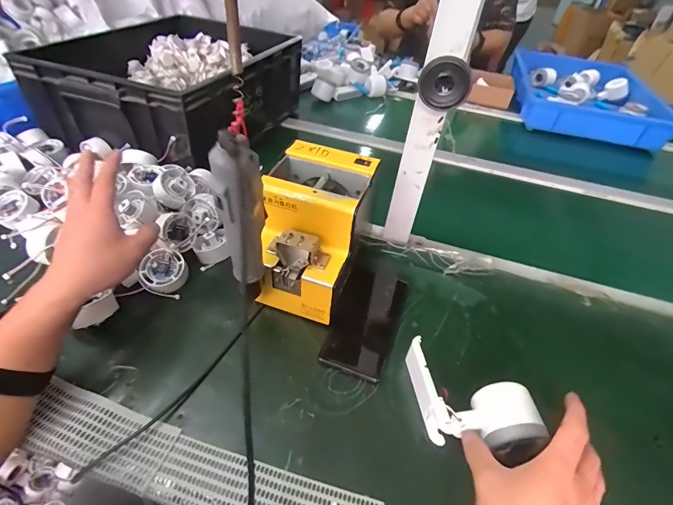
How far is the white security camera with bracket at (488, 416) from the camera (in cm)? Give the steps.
Edge pixels: (407, 368), (550, 438)
Actual size ≈ 16.1 cm
Size in pixels = √((550 - 407)² + (438 - 368)²) = 159 px
Focal length ≈ 370 px
Distance from the camera = focal length × actual size / size in pixels = 370 × 16.1 / 159 = 37.5 cm
